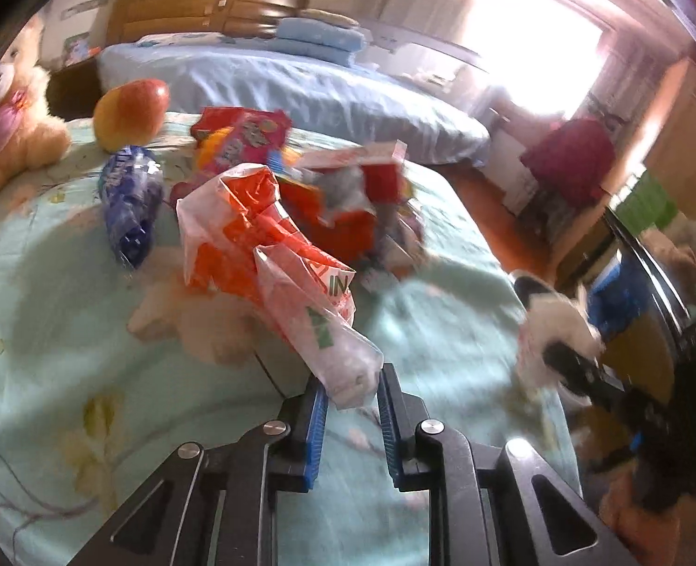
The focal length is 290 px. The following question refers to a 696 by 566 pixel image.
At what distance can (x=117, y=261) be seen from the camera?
13.6 centimetres

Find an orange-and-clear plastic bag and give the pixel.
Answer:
(274, 261)

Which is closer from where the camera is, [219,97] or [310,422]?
[310,422]

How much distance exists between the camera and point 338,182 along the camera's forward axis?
152 millimetres

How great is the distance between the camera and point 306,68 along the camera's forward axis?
1.636 ft

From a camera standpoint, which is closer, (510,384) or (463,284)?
(510,384)

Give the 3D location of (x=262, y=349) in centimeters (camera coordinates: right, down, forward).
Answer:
(-4.2, 3.2, 13.6)

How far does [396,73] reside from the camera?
5.629ft

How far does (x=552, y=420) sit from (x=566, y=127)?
2042 millimetres

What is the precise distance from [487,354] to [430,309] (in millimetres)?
54

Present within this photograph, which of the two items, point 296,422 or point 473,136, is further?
point 473,136

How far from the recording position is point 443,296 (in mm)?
206

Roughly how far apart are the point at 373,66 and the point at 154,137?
1970mm

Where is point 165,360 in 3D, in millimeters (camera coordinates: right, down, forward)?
(-86, 35, 114)

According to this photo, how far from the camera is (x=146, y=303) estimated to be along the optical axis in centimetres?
12.7

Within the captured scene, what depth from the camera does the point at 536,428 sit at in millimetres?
152

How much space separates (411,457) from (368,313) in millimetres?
112

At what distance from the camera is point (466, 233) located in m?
0.299
